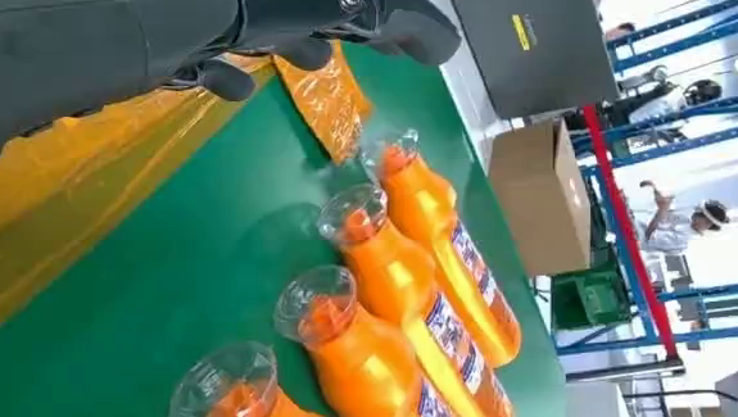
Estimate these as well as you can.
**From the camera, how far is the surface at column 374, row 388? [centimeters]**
34.9 centimeters.

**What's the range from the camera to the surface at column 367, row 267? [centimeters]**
41.1 centimeters.

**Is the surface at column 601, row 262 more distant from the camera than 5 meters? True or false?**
False.

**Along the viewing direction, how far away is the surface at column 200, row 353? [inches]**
11.8 inches.

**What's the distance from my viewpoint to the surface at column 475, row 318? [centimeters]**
54.2 centimeters.

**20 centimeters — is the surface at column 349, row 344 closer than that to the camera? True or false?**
False.

